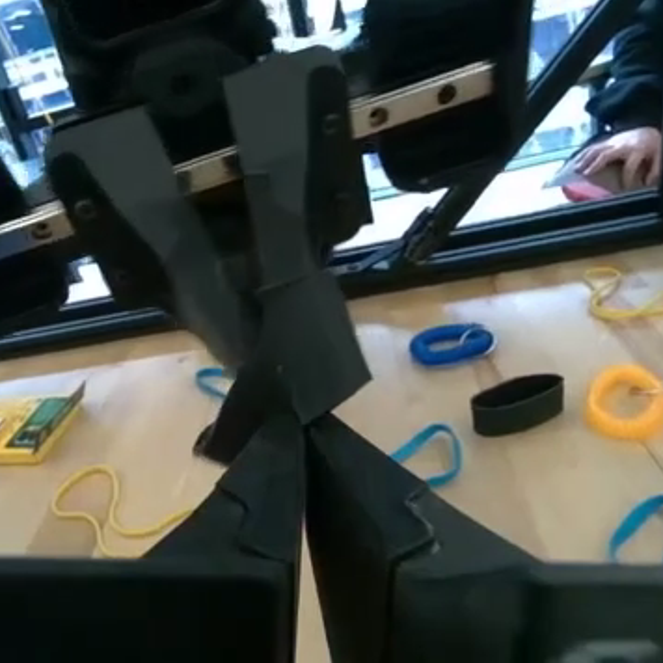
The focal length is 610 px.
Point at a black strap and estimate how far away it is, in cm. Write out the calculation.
Pixel: (520, 403)
Edge pixels: (473, 416), (563, 393)
Span in the image = √((563 − 473)² + (416 − 393)²) = 93 px
True span ≈ 5.2 cm
Distance from the camera = focal length × true span ÷ span in the image = 610 × 5.2 ÷ 93 = 34.1 cm
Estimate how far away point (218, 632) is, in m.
0.036
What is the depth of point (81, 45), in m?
0.164
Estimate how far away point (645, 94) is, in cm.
113.1
